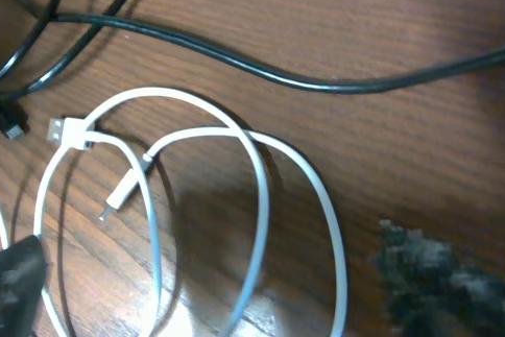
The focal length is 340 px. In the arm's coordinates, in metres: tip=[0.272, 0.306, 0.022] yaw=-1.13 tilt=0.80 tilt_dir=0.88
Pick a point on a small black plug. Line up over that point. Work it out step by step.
Small black plug: pixel (7, 116)
Where the gripper would land: (237, 266)
Error right in the picture ≈ -0.121 m
Error up in the picture ≈ 0.071 m
Picture right, in the arm's axes = (cos(yaw), sin(yaw)) = (cos(-1.13), sin(-1.13)) = (0.427, -0.904)
Picture up, in the arm's axes = (-sin(yaw), cos(yaw)) = (0.904, 0.427)
Move = error right × picture right + error up × picture up = -0.121 × (0.427, -0.904) + 0.071 × (0.904, 0.427) = (0.013, 0.140) m
New position = tip + move = (0.272, 0.306) + (0.013, 0.140) = (0.285, 0.446) m
Length of the move = √(0.013² + 0.140²) = 0.141 m
Lined up before the move (within 0.02 m)? 0.141 ≥ 0.02, so no
